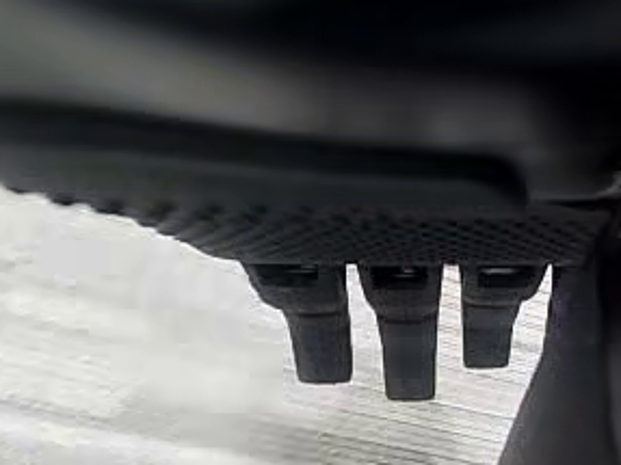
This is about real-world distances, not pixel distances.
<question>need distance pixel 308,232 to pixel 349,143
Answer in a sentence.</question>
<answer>It's about 2.2 cm.</answer>
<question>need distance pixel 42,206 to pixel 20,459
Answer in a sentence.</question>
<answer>It's about 20.4 cm.</answer>
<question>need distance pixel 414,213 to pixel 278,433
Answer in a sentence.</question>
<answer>It's about 51.4 cm.</answer>
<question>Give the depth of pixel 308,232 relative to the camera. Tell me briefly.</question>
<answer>Roughly 7.8 cm.</answer>
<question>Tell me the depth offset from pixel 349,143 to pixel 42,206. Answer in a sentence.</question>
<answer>Depth difference is 56.1 cm.</answer>
